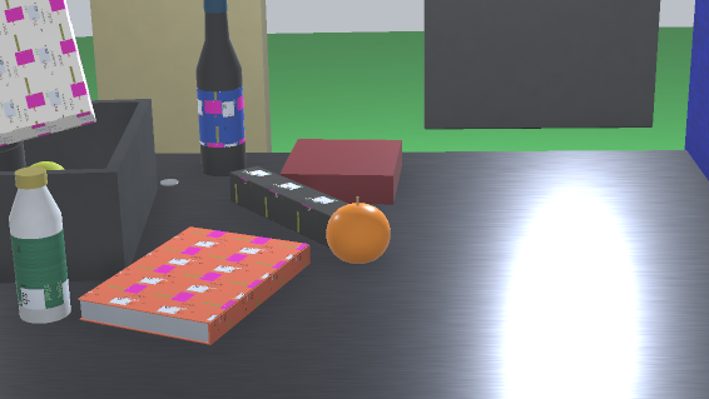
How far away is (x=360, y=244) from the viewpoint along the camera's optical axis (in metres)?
1.30

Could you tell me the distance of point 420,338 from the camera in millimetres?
1164

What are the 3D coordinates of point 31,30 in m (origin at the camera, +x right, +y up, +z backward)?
(-0.365, 0.192, -1.394)

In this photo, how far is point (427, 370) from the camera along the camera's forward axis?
1.10 m

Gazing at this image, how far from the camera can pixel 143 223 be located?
1.45 metres

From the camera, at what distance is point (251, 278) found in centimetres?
124.7

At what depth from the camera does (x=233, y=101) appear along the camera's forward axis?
1.61 meters

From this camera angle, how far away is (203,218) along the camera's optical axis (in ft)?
4.86

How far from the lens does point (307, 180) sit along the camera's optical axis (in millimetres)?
1518

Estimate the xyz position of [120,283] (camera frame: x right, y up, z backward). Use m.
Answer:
(-0.234, -0.084, -1.239)

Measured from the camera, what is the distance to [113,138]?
5.085 feet

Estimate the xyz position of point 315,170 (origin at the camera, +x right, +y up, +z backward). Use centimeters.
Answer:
(-4.8, 3.5, -152.9)
